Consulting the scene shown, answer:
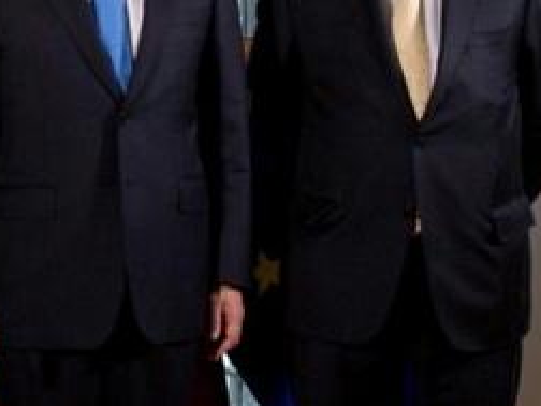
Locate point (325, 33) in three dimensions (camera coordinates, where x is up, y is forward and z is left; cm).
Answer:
(27, 314, -9)

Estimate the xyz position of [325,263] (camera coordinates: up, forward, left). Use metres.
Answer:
(-0.09, 3.13, -0.09)

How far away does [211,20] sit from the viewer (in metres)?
3.07

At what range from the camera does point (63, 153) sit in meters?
2.95

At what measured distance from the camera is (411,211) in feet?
10.1

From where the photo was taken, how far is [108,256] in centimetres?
296

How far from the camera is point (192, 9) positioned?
3.04 meters

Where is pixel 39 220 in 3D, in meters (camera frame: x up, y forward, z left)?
(-0.03, 2.95, 0.35)

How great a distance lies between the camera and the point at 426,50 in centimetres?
313

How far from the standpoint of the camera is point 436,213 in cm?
309

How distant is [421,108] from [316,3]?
0.79ft

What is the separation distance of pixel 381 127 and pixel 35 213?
1.83ft

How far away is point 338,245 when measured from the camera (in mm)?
3124

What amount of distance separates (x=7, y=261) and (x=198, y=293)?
30 cm

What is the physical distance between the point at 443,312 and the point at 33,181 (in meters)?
0.67

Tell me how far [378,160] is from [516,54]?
29cm

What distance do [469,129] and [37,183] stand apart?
68 cm

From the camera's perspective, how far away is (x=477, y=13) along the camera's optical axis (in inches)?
123
